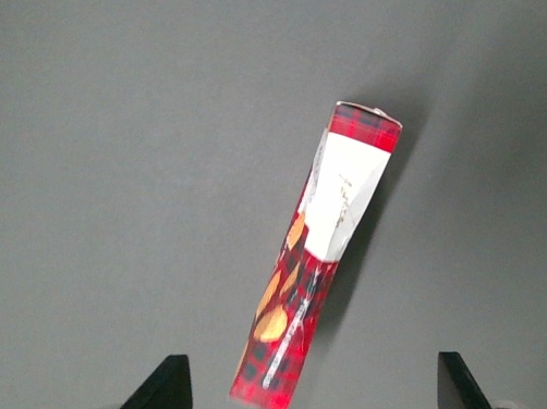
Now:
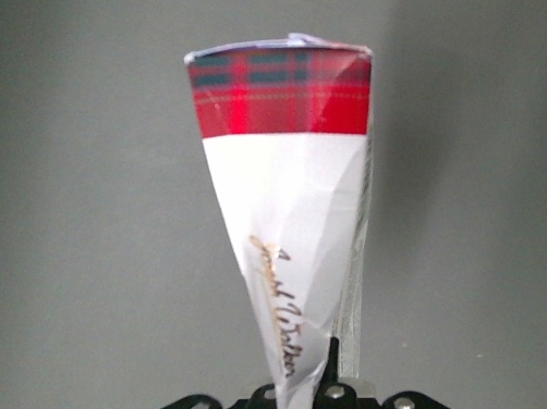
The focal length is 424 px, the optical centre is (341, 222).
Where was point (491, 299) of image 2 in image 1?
[537, 386]
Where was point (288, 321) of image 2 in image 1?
moved
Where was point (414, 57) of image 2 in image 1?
[466, 15]
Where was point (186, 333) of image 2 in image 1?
[102, 369]
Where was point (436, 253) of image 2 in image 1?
[463, 310]
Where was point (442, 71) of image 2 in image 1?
[507, 41]
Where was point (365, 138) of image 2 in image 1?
moved
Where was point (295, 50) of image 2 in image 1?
moved
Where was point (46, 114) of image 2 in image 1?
out of view
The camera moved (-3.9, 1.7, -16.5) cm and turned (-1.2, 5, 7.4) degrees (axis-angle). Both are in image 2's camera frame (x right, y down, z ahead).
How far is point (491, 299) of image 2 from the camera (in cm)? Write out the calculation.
Match in image 1: (537, 386)
Lens distortion: small
With the camera's turn undone = (537, 386) rotated by (1.2, -5, -7.4) degrees = (510, 347)
Shift in y = 347 - 299 = 48 px
Pixels from centre = 347 - 222 = 125 px
Depth = (focal length × move down - pixels from centre × move ahead) / shift = (424 × 1.7 - 125 × (-16.5)) / 48 = (720.8 - (-2062.5)) / 48 = 2783.3 / 48 = 58.0 cm
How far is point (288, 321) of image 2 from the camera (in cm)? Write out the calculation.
Match in image 1: it moved, so can't triangulate
Depth ≈ 10.7 cm
